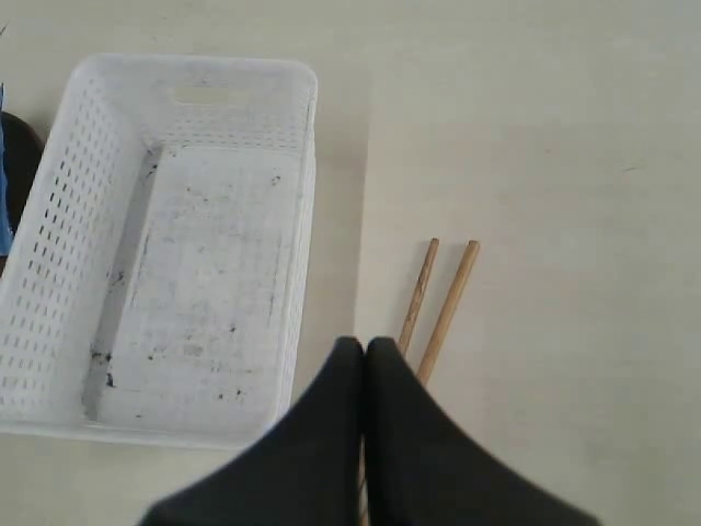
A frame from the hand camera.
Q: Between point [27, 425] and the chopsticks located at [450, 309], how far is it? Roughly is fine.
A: 24 cm or so.
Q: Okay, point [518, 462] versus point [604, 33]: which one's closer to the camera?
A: Point [518, 462] is nearer the lens.
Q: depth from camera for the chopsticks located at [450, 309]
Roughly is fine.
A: I'd say 35 cm.
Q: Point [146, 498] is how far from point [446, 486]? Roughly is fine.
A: It comes to 31 cm.
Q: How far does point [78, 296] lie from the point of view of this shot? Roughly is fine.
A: Roughly 33 cm from the viewpoint.
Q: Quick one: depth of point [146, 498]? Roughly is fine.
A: Roughly 32 cm from the viewpoint.
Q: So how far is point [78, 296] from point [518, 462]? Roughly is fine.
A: About 28 cm.
